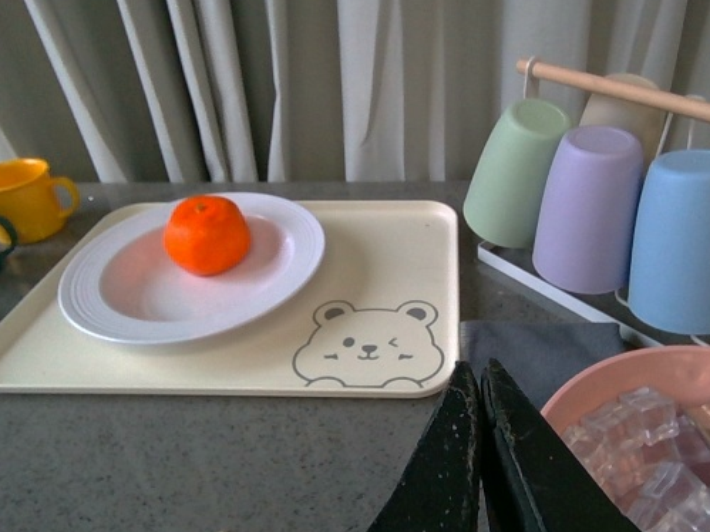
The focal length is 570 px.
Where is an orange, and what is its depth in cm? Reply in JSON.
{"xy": [207, 229], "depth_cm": 49.4}
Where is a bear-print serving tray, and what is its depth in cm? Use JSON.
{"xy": [367, 329], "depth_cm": 46.2}
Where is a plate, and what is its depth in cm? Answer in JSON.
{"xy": [124, 292], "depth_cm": 48.4}
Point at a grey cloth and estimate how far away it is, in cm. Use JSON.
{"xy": [541, 356], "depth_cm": 41.5}
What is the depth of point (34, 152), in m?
0.693
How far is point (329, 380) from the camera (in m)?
0.415
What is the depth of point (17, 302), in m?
0.510
